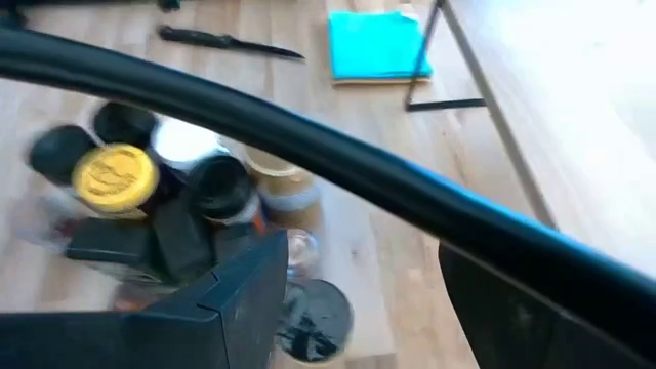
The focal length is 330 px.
From the camera, how far is the round black-lidded jar near (57, 149)? Measure in cm. Leave out the unit.
24.4
From this photo, how wide is the round black-lidded jar near (57, 149)? Measure in cm. Leave out the unit.
3.6
